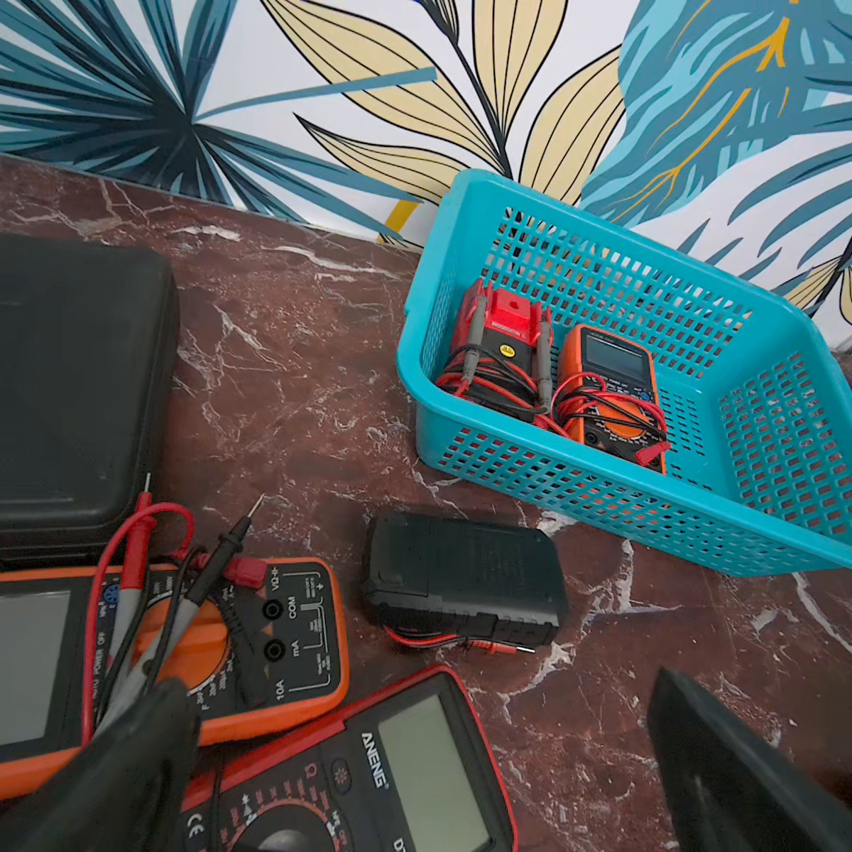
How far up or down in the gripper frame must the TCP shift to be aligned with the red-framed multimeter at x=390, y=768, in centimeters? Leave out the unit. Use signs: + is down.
14.6
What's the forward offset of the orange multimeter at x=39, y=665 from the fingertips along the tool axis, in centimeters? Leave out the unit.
7.3
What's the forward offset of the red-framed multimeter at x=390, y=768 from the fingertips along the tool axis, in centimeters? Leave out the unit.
6.8
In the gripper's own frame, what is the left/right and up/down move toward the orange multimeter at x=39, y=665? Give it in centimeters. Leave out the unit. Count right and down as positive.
[-16.1, 8.6]
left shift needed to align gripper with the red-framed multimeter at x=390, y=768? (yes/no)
yes
